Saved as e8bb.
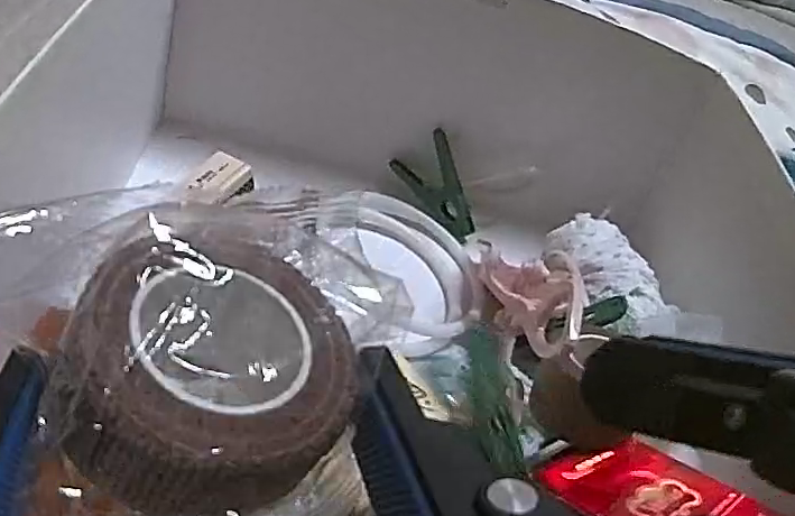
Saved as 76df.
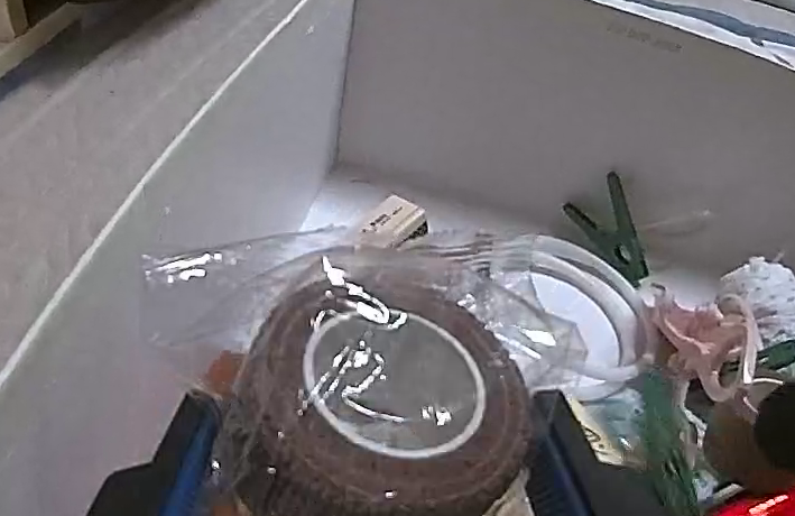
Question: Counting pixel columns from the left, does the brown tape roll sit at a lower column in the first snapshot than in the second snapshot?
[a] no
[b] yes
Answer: b

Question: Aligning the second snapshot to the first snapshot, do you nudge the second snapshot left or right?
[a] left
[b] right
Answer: a

